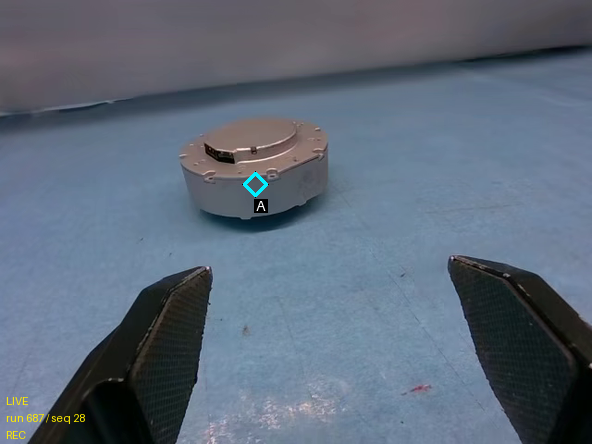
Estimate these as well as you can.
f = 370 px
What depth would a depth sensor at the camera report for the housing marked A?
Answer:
About 22.6 cm from the camera.
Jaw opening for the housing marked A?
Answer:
9.6 cm
